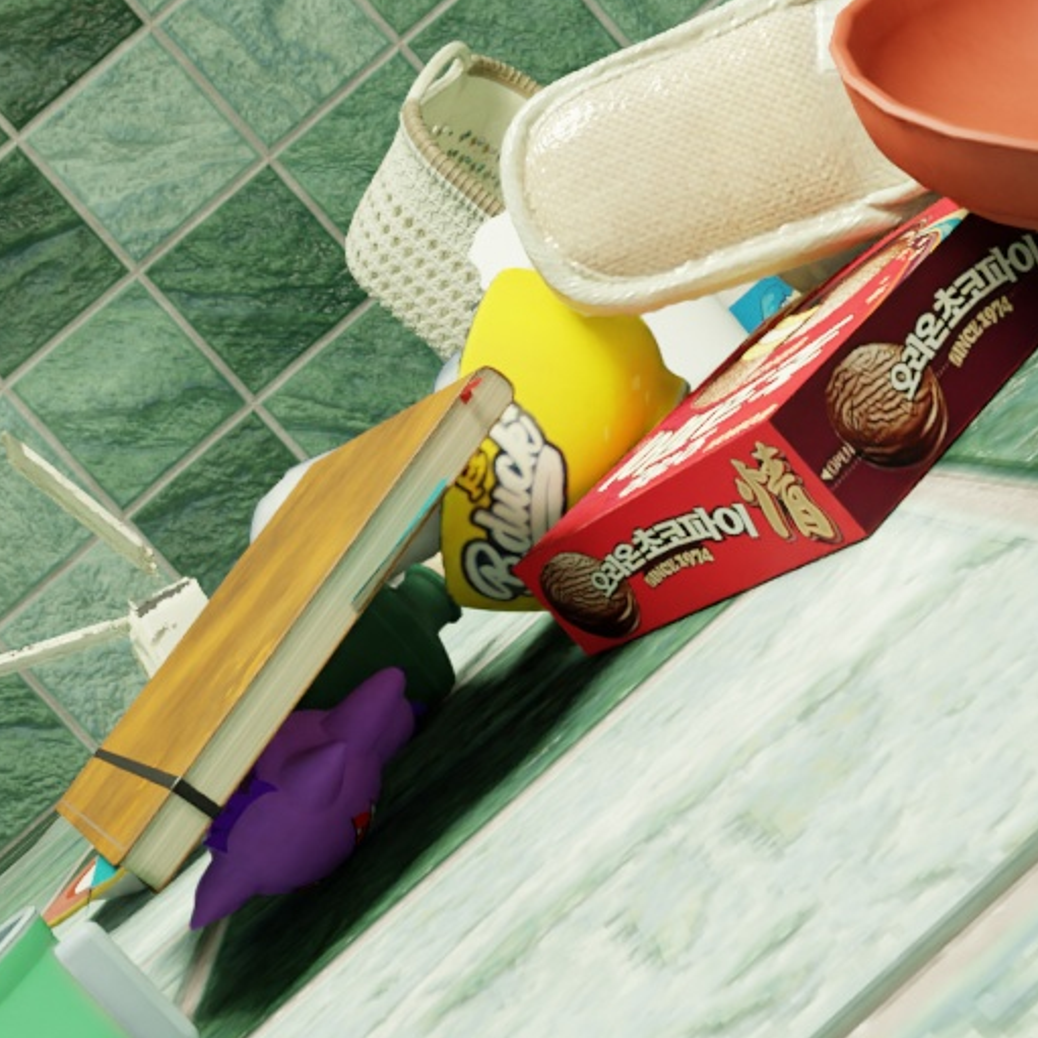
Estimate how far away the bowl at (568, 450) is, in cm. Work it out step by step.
Edge pixels: (599, 317), (471, 608)
Real span ≈ 10.8 cm
Apparent span = √((599 - 471)² + (608 - 317)²) = 318 px
Focal length ≈ 1860 px
Distance from the camera = focal length · real span / apparent span = 1860 · 10.8 / 318 = 63.2 cm
